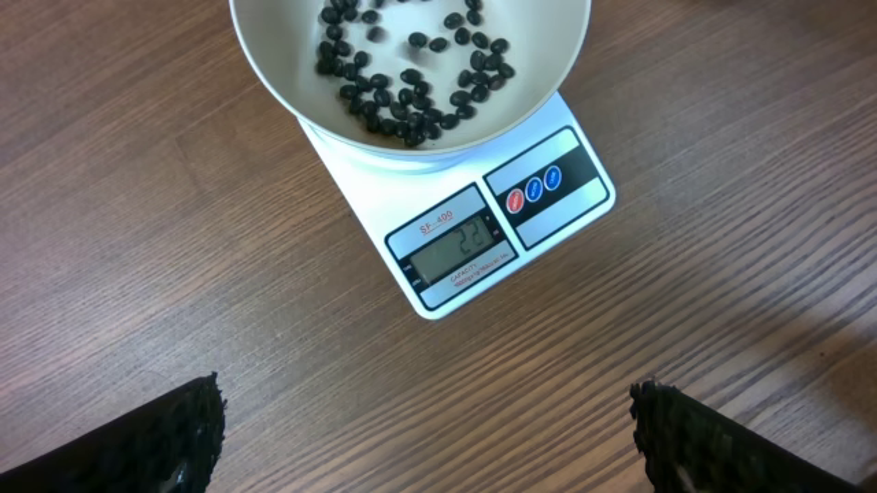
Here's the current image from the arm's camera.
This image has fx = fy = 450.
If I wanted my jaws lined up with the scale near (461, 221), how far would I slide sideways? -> right: 0.014 m
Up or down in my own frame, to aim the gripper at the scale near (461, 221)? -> down
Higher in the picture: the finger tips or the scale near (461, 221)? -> the scale near (461, 221)
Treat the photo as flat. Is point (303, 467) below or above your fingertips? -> below
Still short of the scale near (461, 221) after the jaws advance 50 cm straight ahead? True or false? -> false
